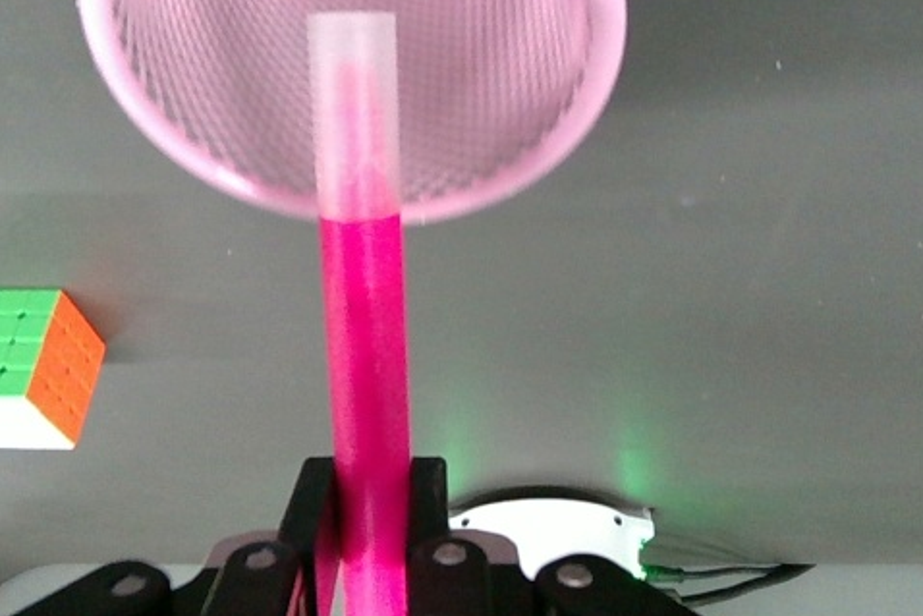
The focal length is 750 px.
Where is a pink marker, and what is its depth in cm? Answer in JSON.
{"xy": [350, 43], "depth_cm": 11.7}
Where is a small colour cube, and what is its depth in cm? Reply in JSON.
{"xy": [6, 362], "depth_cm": 34.7}
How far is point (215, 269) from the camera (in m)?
0.352
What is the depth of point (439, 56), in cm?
18.1
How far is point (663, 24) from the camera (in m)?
0.235
